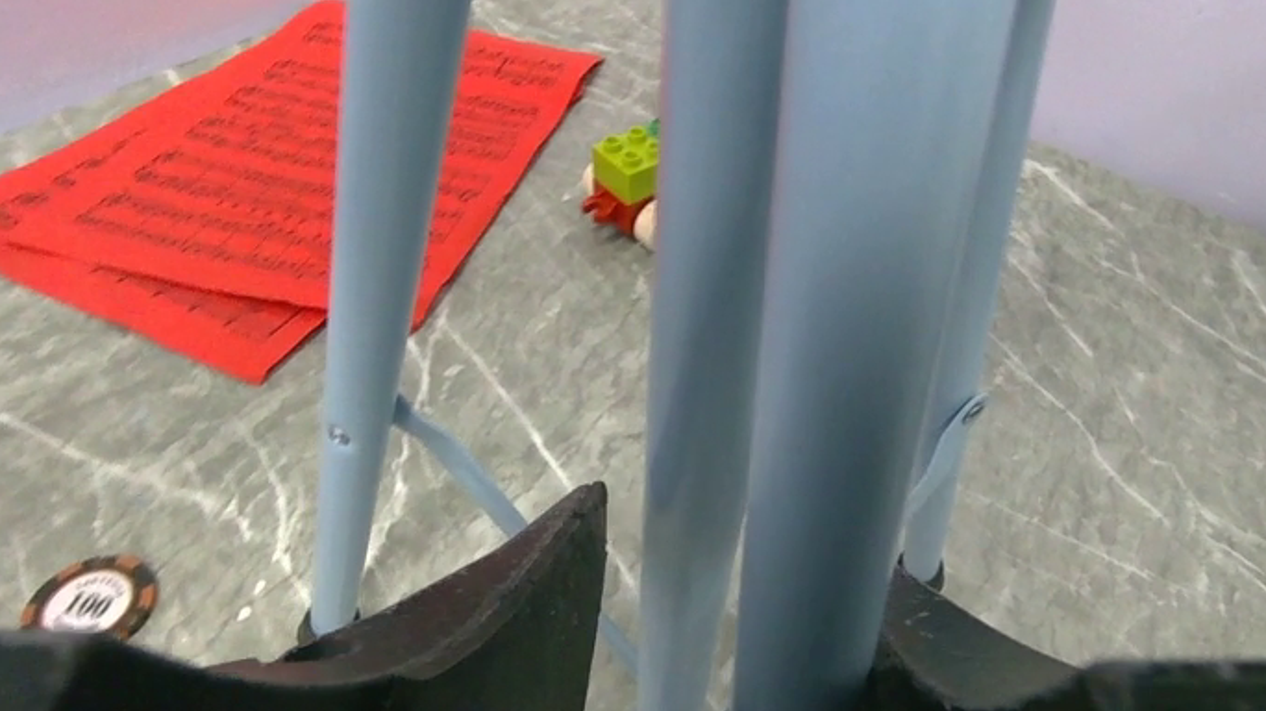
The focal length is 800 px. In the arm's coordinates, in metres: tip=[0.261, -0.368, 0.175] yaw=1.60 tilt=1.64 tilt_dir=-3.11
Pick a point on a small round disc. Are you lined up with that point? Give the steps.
Small round disc: pixel (95, 597)
Where the gripper would land if lowered straight down: (700, 506)
Gap right in the image ~ -0.206 m
Gap up in the image ~ 0.053 m, after correcting for the viewing angle (in raw pixels, the point is below the landing spot)
Image right, in the arm's axes = (cos(yaw), sin(yaw)) = (cos(1.60), sin(1.60)) = (-0.029, 1.000)
Image up, in the arm's axes = (-sin(yaw), cos(yaw)) = (-1.000, -0.029)
Move = gap right * image right + gap up * image up = -0.206 * (-0.029, 1.000) + 0.053 * (-1.000, -0.029) = (-0.047, -0.208) m
New position = tip + move = (0.261, -0.368) + (-0.047, -0.208) = (0.214, -0.576) m
Length of the move = sqrt((-0.047)**2 + (-0.208)**2) = 0.213 m
Lined up (within 0.02 m)? 0.213 >= 0.02, so no
